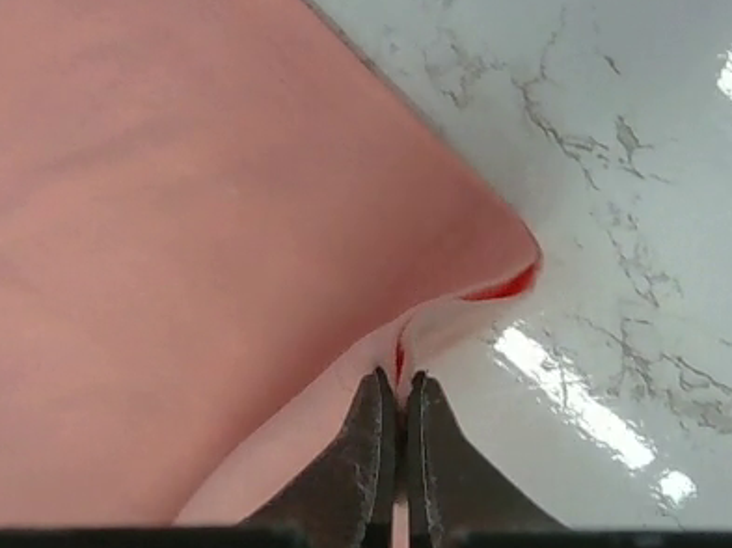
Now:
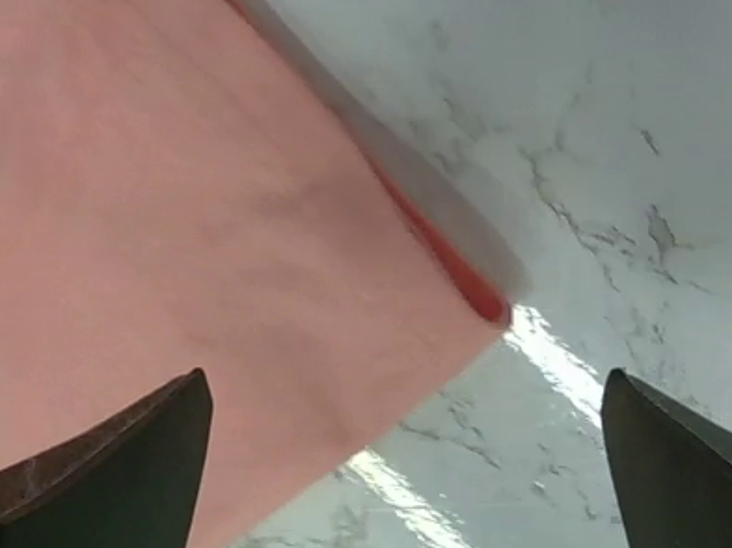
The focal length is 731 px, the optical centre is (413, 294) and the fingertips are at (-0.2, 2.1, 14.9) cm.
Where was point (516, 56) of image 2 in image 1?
[506, 8]
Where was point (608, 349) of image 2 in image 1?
[594, 240]
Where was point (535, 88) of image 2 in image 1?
[522, 32]
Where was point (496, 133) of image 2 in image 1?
[494, 70]
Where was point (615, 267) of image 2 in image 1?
[594, 170]
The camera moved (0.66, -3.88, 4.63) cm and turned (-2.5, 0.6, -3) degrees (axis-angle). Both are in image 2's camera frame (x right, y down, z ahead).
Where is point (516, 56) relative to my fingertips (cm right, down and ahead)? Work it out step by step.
Same point in image 1: (506, 8)
Lens distortion: small
With the camera's turn undone = (506, 8) rotated by (2.5, -0.6, 3) degrees = (516, -24)
Disparity in y = -24 - 56 = -80 px
Pixels from centre = -24 - 294 = -318 px
Depth = (focal length × move down - pixels from centre × move ahead) / disparity = (731 × (-3.88) - (-318) × 4.63) / (-80) = (-2836.28 - (-1472.34)) / (-80) = -1363.94 / (-80) = 17.0 cm
Right of the camera = (x - centre x) × depth / focal length = (516 - 413) × 17.0 / 731 = 2.4 cm
Down from the camera = (y - centre y) × depth / focal length = (56 - 294) × 17.0 / 731 = -5.5 cm
Offset = (right, down, depth) - fingertips = (2.4, -5.5, 17.0) - (-0.2, 2.1, 14.9) = (2.6, -7.6, 2.1) cm
Between the fingers? no
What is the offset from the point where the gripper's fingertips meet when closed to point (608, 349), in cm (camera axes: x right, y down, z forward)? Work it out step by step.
Same point in image 1: (594, 240)
Lens distortion: small
With the camera's turn undone = (594, 240) rotated by (2.5, -0.6, 3) degrees = (590, 217)
Disparity in y = 217 - 349 = -132 px
Pixels from centre = 217 - 294 = -77 px
Depth = (focal length × move down - pixels from centre × move ahead) / disparity = (731 × (-3.88) - (-77) × 4.63) / (-132) = (-2836.28 - (-356.51)) / (-132) = -2479.77 / (-132) = 18.8 cm
Right of the camera = (x - centre x) × depth / focal length = (608 - 413) × 18.8 / 731 = 5.0 cm
Down from the camera = (y - centre y) × depth / focal length = (349 - 294) × 18.8 / 731 = 1.4 cm
Offset = (right, down, depth) - fingertips = (5.0, 1.4, 18.8) - (-0.2, 2.1, 14.9) = (5.2, -0.7, 3.9) cm
Between the fingers? no
